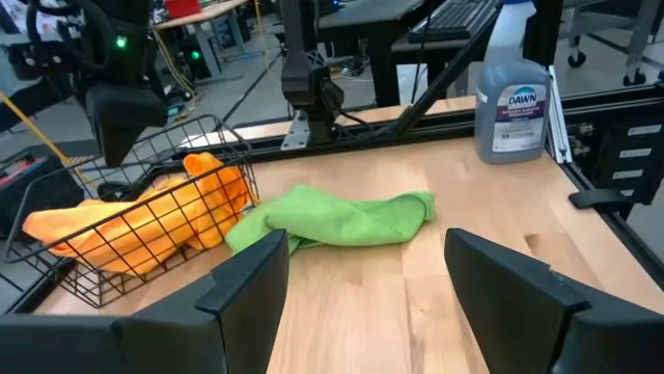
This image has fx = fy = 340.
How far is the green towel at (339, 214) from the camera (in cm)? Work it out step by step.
Actual span: about 26.3 cm
Edge pixels: (236, 225), (434, 205)
Span in the image = sqrt((434 - 236)^2 + (225 - 205)^2) = 199 px
Depth = focal length * actual span / span in the image = 340 * 26.3 / 199 = 44.9 cm
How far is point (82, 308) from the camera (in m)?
0.44
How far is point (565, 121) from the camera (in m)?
0.58
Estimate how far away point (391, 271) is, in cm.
39.6
